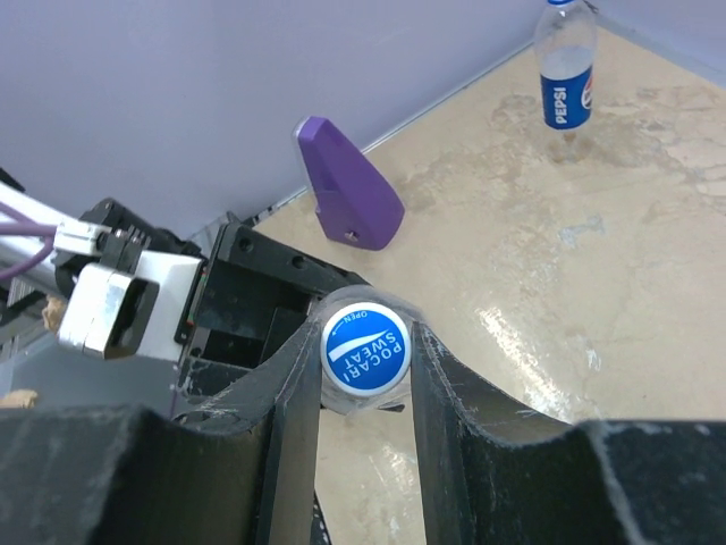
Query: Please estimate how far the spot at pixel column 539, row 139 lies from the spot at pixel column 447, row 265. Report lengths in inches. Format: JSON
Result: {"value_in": 9.4}
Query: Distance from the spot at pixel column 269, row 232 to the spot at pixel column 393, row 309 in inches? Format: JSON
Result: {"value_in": 26.0}
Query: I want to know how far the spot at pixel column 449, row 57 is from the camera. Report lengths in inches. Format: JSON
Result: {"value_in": 30.6}
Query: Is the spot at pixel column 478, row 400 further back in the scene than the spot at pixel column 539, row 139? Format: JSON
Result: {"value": false}
